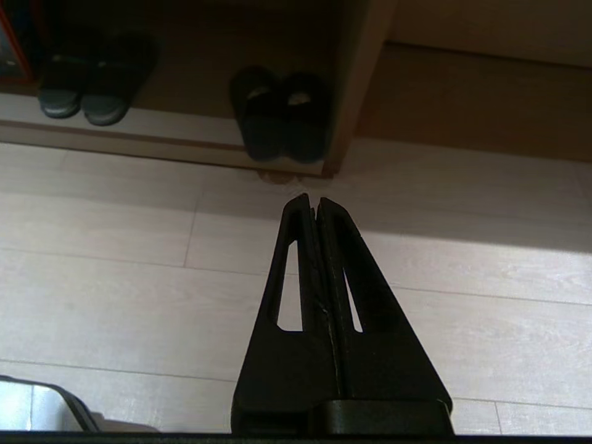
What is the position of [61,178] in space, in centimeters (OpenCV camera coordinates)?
(-49.3, -9.1, 81.1)

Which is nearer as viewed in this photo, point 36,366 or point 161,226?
point 36,366

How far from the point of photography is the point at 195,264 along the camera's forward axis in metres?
0.76

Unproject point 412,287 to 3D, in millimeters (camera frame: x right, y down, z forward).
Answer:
(228, 129, 792)

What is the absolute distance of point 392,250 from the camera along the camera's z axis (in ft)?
2.72

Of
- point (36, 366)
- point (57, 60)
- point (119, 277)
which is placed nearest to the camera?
point (36, 366)

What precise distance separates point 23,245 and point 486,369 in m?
0.89

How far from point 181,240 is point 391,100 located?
25.71 inches

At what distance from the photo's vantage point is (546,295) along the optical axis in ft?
2.71

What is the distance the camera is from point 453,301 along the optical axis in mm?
789

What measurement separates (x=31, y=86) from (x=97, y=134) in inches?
7.71

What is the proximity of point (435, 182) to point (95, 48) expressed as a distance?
83.0 centimetres

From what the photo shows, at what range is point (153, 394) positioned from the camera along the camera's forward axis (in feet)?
2.07

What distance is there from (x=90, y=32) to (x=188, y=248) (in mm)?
573

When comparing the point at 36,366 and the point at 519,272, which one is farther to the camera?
the point at 519,272

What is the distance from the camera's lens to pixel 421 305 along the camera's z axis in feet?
2.54

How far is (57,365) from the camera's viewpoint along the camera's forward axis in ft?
2.07

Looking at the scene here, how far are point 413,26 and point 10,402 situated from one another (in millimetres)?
1212

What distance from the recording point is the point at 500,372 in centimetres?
73.0

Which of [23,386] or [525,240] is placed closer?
[23,386]

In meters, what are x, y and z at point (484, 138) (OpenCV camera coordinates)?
(0.479, -0.214, 1.025)

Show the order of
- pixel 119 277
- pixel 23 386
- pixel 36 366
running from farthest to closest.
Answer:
pixel 119 277, pixel 36 366, pixel 23 386

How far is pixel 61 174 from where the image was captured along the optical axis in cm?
81.6
